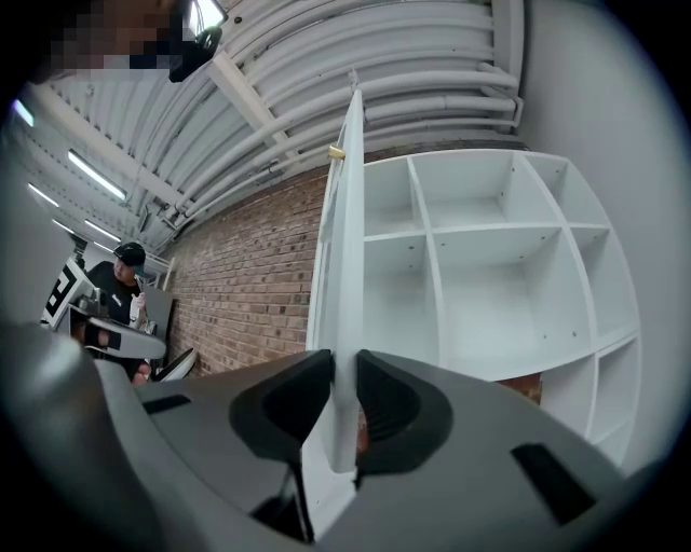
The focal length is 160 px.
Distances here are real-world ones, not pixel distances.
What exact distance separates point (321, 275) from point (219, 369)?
1.061 m

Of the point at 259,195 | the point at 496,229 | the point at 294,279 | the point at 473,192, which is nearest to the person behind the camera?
the point at 496,229

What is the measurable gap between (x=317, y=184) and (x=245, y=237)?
685 millimetres

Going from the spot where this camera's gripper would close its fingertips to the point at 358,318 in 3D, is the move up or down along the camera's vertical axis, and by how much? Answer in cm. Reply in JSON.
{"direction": "up", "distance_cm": 2.0}

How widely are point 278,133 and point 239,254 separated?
1047 mm

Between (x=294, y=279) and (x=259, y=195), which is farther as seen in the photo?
(x=259, y=195)

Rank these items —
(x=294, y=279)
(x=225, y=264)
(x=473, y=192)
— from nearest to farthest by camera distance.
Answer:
(x=473, y=192) → (x=294, y=279) → (x=225, y=264)

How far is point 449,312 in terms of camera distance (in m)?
0.484

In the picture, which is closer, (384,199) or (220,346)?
(384,199)

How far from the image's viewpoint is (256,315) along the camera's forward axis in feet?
2.732

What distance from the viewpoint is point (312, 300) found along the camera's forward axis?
38.0 cm

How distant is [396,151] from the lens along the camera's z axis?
0.924 m

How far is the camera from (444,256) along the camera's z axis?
446 millimetres

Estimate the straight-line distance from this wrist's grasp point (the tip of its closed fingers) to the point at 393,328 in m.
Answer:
0.465

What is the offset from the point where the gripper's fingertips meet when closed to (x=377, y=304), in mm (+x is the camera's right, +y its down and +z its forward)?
(116, 61, 458)

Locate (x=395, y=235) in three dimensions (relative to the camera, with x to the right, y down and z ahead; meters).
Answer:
(0.112, -0.085, 0.359)

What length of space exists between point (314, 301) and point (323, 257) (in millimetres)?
111

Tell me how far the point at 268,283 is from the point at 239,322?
0.319 m

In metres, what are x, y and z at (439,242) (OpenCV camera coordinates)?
(0.234, -0.076, 0.372)

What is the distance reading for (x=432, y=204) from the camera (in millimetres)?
621

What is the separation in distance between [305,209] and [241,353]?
955 millimetres

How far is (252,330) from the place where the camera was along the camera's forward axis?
809 mm

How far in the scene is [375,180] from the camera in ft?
1.863

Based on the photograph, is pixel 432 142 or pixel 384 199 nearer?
pixel 384 199

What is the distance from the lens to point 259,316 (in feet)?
2.703

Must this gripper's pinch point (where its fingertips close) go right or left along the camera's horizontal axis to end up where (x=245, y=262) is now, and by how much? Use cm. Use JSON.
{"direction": "left", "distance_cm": 69.5}

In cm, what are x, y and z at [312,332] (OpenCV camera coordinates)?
(-7.7, 13.7, 35.4)
